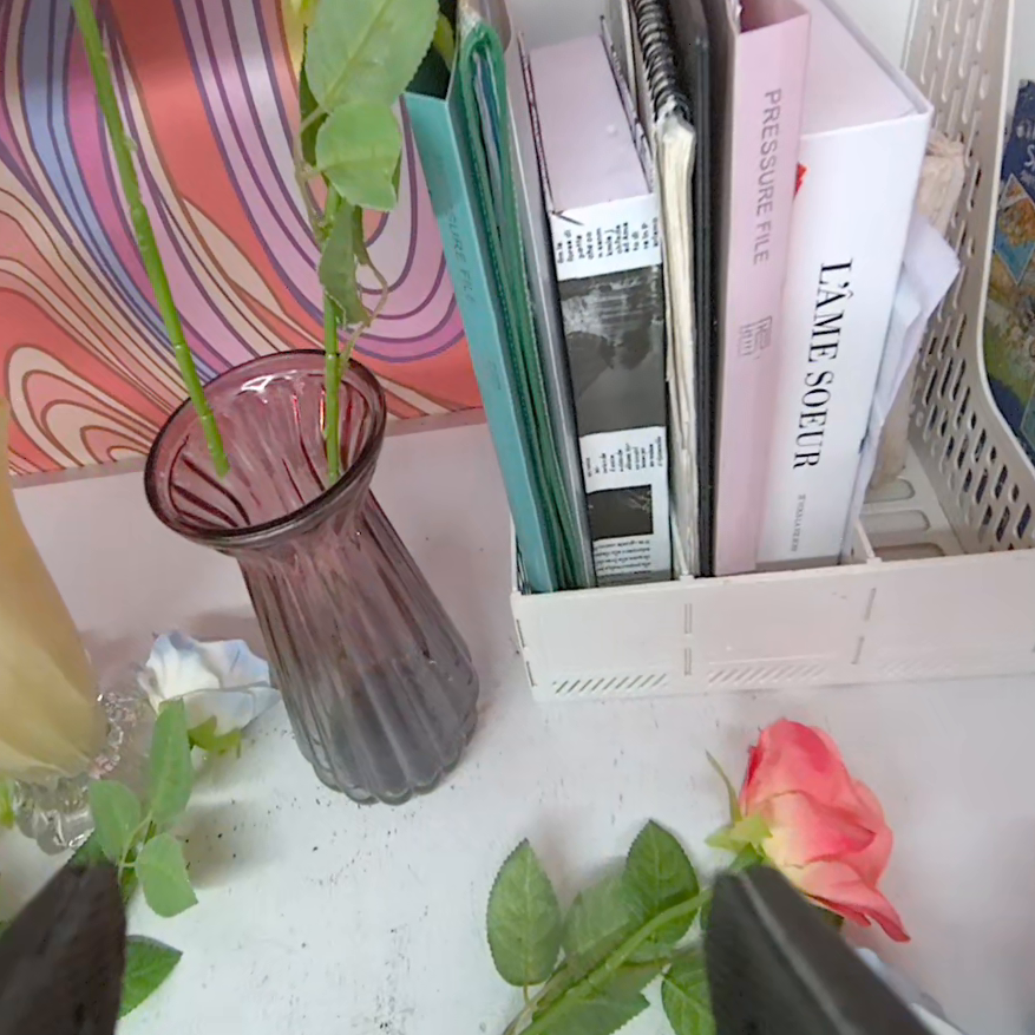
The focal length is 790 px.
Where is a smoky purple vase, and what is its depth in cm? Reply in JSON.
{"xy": [342, 614], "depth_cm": 34.2}
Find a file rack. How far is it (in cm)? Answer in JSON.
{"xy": [806, 614], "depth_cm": 37.8}
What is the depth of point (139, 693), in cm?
49.4
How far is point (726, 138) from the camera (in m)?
0.244
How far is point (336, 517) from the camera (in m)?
0.298
